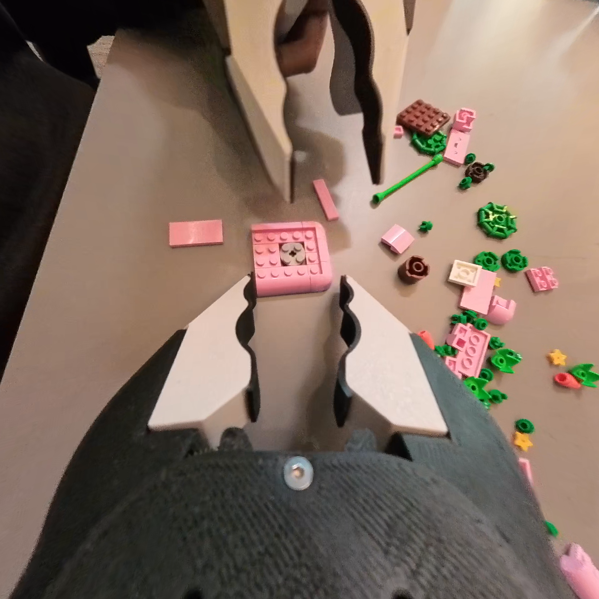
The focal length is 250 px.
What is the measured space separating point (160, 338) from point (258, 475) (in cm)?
11.6

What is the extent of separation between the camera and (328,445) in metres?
0.135

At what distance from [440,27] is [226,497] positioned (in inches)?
15.53

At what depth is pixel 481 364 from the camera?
0.156 meters

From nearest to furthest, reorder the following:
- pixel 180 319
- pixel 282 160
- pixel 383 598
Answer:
pixel 383 598 < pixel 282 160 < pixel 180 319

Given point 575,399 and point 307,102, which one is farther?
point 307,102

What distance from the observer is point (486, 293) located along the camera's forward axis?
164mm

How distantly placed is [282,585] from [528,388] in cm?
18.7

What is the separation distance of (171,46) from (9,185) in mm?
167

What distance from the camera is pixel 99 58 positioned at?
21.5cm

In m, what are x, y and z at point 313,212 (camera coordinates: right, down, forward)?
(0.010, -0.061, 0.175)

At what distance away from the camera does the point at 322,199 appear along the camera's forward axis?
175mm

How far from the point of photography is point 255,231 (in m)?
0.158

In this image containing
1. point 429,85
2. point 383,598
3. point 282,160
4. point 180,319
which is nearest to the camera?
point 383,598

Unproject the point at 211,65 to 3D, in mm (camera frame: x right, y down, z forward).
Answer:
(-70, -188, 202)

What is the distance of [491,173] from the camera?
201mm

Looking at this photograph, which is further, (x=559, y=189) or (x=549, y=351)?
(x=559, y=189)

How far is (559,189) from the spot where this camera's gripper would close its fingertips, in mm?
229

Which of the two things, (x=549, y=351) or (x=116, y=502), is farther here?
(x=549, y=351)

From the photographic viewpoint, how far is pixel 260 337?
5.80 inches

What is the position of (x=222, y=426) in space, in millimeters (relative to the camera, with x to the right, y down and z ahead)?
(-20, 33, 66)

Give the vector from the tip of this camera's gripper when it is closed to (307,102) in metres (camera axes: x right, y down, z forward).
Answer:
(0.006, -0.144, 0.049)

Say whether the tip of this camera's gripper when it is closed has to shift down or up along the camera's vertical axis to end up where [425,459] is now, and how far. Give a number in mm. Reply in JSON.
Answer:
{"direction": "down", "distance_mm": 50}

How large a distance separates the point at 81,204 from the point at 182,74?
5.15 inches

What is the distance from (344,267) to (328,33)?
229mm

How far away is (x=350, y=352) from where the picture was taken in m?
0.083

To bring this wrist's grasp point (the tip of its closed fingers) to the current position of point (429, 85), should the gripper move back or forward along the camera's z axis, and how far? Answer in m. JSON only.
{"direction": "forward", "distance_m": 0.070}
